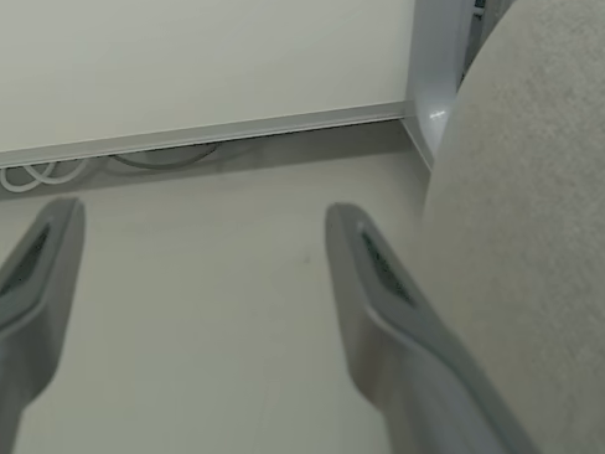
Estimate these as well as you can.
[request] Give me the depth of the spot at pixel (538,187).
[reply] The camera is 0.229 metres from the spot at pixel (538,187).
[request] The spot at pixel (135,40): less than 0.76 metres from camera?
[reply] yep
[request] Does the spot at pixel (308,341) lie farther from the camera than the spot at pixel (486,118)?
[reply] yep
[request] At what distance from the camera does the spot at pixel (169,443) appear?
[reply] The depth is 0.451 metres.
[request] So how far away from us is the spot at pixel (308,388) in this picture?
[reply] I'd say 0.487 metres.
[request] What is the distance between the spot at pixel (538,187) and the spot at pixel (308,341), measured point to point?
[reply] Around 0.317 metres.
[request] Quick one: depth of the spot at pixel (103,390)?
[reply] 0.480 metres or so.
